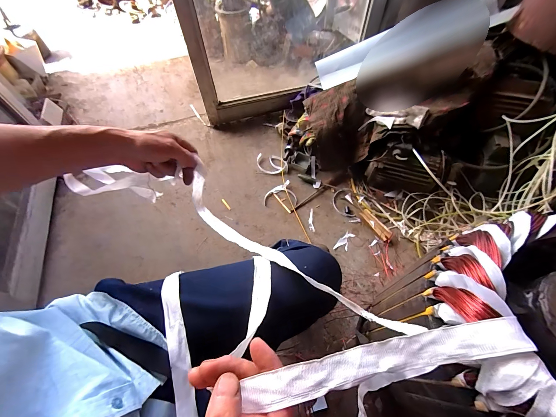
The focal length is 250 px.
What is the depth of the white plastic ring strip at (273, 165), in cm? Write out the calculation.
Edges: (256, 162), (288, 167)
True size ≈ 14.1 cm
Apparent size = √((288 − 256)² + (167 − 162)²) = 32 px
Distance = focal length × true size / apparent size = 250 × 14.1 / 32 = 110.2 cm
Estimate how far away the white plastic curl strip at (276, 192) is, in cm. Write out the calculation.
Edges: (263, 199), (297, 199)
True size ≈ 13.5 cm
Apparent size = 297 − 263 = 34 px
Distance = focal length × true size / apparent size = 250 × 13.5 / 34 = 99.3 cm
